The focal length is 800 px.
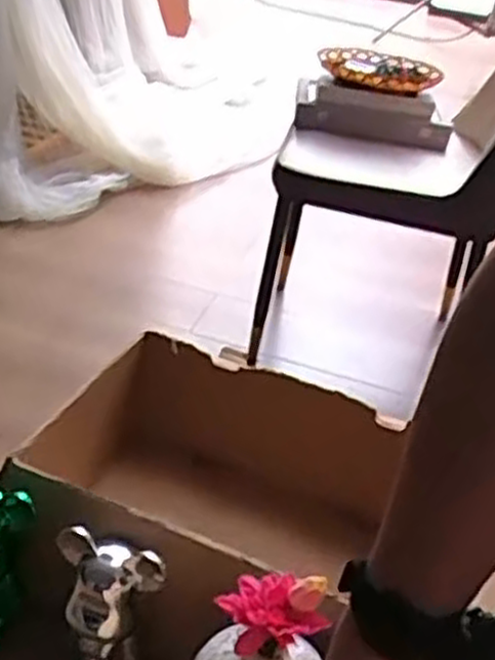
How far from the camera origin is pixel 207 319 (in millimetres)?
1873

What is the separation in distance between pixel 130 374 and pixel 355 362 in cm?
91.9

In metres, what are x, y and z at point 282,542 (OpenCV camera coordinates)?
(0.051, 0.319, 1.197)

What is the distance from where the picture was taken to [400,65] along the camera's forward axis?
67.03 inches

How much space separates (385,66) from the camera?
5.605 feet

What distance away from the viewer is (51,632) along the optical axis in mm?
1078

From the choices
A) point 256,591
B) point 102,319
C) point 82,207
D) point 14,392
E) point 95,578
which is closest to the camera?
point 256,591

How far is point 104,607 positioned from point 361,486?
0.457 m

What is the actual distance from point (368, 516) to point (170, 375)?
14.75 inches

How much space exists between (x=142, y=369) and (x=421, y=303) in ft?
3.423

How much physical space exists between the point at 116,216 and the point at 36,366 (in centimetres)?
74.7

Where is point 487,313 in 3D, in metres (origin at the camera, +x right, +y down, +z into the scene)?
(0.109, -0.007, 0.376)

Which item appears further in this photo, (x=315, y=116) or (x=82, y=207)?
(x=82, y=207)

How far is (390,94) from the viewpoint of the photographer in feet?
5.526

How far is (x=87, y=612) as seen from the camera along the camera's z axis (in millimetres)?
955

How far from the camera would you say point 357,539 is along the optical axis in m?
1.218

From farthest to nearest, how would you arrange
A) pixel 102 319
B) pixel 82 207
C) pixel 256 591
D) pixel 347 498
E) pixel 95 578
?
pixel 82 207 → pixel 102 319 → pixel 347 498 → pixel 95 578 → pixel 256 591

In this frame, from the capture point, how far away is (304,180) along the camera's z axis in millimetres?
1540

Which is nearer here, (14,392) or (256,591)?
(256,591)

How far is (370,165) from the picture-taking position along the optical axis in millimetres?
1618

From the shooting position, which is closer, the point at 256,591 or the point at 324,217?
the point at 256,591

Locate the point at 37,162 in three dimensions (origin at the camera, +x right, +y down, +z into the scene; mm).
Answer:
(-720, -572, 2721)

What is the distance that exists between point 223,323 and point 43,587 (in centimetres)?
90.5
